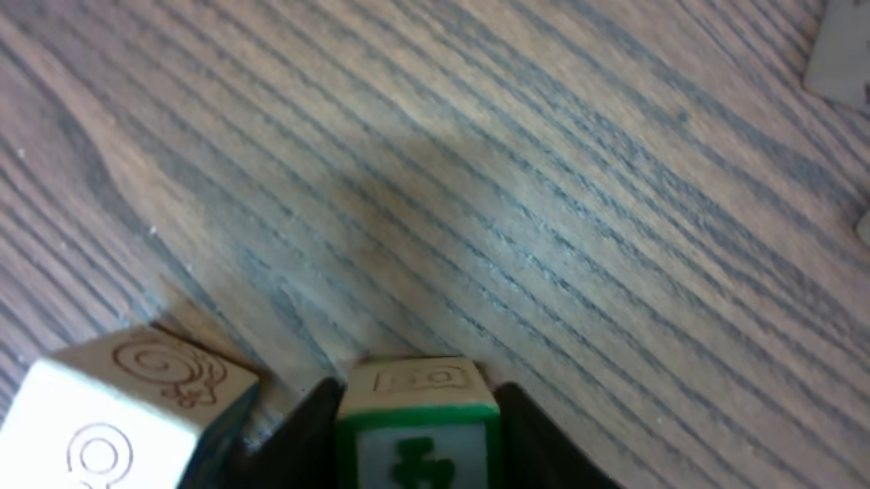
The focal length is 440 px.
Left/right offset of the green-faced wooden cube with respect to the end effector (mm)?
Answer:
left: 3 mm
